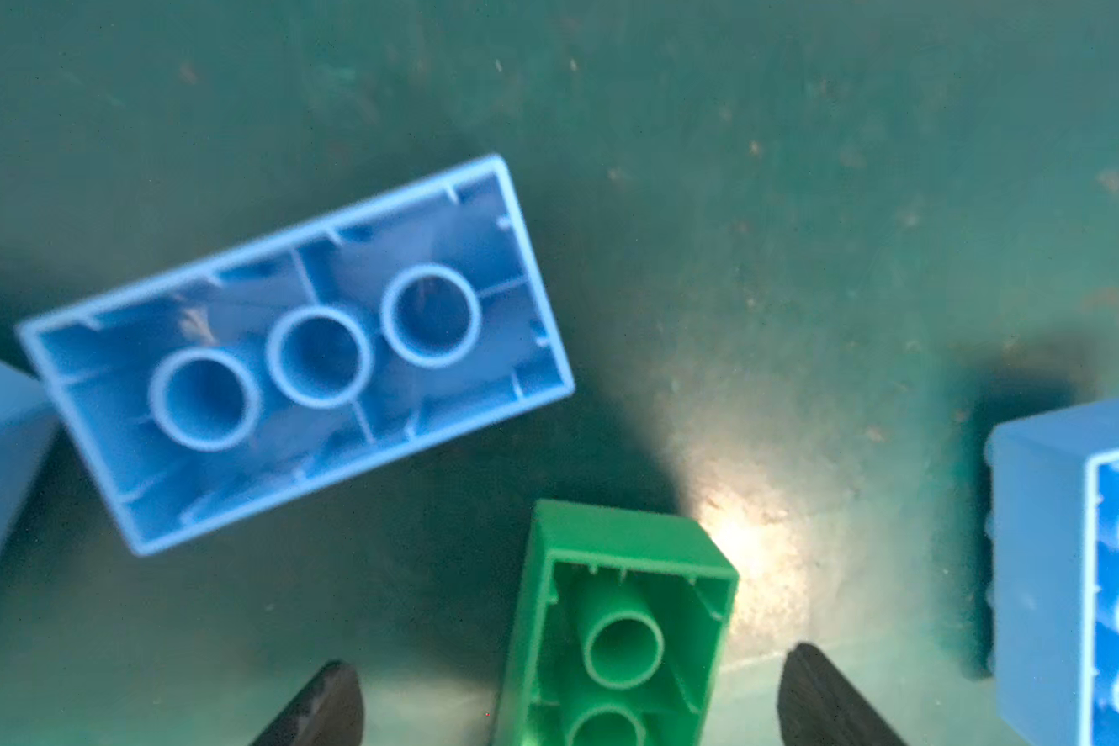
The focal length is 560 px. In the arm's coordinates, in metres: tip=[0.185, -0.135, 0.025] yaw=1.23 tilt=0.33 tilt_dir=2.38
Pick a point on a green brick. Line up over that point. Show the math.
Green brick: at (615, 642)
Spot straight below the gripper: (551, 665)
Offset right in the image ≈ 0.012 m
Offset up in the image ≈ 0.003 m
Image right, in the arm's axes = (cos(yaw), sin(yaw)) = (cos(1.23), sin(1.23)) = (0.334, 0.942)
Image up, in the arm's axes = (-sin(yaw), cos(yaw)) = (-0.942, 0.334)
Move = offset right · image right + offset up · image up = 0.012 · (0.334, 0.942) + 0.003 · (-0.942, 0.334) = (0.001, 0.012) m
Goal = tip + move = (0.185, -0.135) + (0.001, 0.012) = (0.186, -0.123) m
Distance to move = √(0.001² + 0.012²) = 0.012 m
Lined up to begin with (within 0.02 m)? 0.012 < 0.02, so yes
